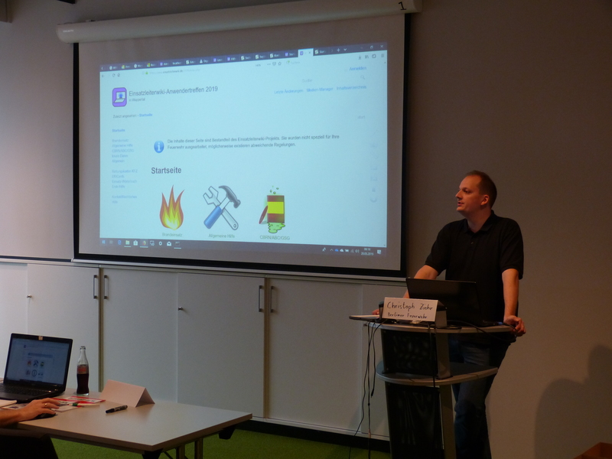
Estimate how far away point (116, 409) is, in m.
4.682
